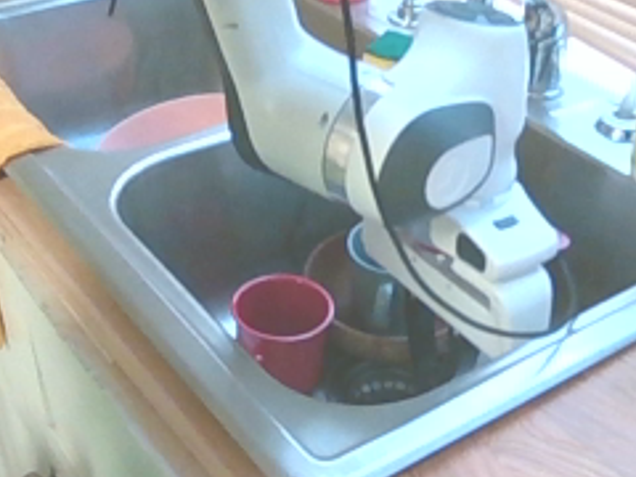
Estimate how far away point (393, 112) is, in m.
0.652
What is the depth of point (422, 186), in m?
0.656
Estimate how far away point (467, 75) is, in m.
0.680
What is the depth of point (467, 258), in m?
0.754
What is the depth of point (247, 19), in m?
0.644
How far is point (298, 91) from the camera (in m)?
0.689
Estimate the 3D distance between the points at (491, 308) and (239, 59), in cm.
26.3
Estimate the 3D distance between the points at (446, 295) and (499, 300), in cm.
7.7
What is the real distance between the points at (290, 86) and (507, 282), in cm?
20.9
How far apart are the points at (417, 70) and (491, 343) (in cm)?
22.7
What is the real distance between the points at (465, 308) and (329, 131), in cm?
20.6
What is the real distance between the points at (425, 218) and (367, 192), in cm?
4.4
